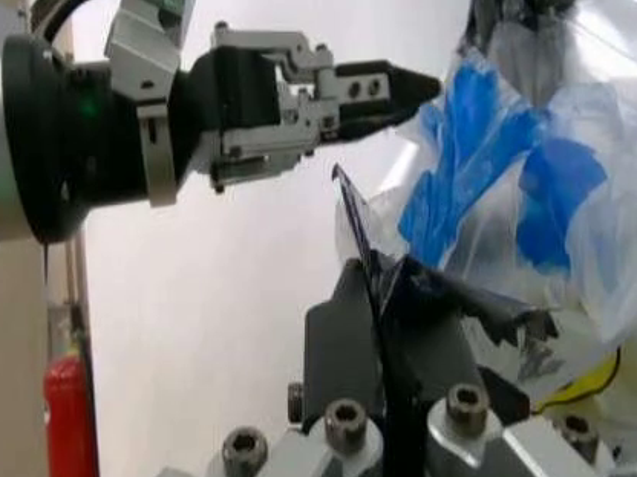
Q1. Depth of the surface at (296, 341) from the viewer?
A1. 569 mm.

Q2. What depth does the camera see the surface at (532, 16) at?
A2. 384 mm.

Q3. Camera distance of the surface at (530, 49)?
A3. 381 mm.

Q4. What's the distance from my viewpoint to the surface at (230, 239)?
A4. 646 mm.

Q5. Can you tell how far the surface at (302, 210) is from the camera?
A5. 570 mm.

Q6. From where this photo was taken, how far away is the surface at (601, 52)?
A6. 356 mm.

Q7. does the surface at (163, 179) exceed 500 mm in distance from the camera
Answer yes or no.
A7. No.

